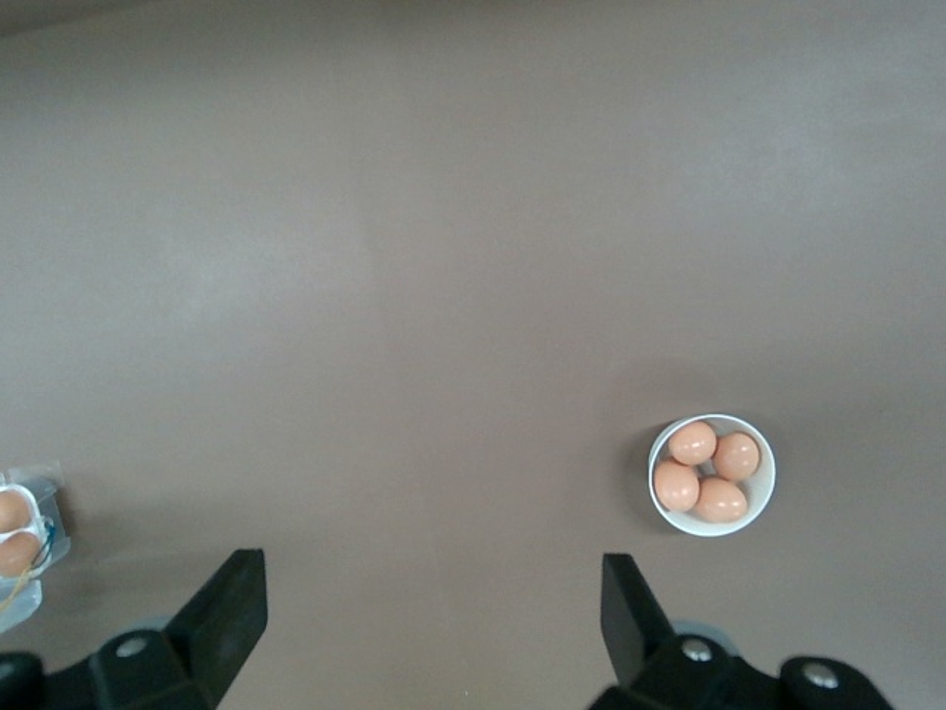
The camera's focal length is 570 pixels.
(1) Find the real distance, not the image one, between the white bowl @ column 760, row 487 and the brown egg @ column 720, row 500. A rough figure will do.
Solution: 5 cm
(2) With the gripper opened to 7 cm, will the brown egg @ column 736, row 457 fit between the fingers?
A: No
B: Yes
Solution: B
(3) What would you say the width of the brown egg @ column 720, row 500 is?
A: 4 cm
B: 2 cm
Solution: A
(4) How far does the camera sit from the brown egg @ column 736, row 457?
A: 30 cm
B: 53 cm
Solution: B
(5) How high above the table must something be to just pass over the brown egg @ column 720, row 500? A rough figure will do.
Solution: 6 cm
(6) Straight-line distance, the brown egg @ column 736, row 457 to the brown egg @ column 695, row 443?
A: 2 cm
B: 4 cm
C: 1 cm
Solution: B
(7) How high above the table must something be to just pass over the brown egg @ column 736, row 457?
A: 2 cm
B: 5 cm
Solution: B
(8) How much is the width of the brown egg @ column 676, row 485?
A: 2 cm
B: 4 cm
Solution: B
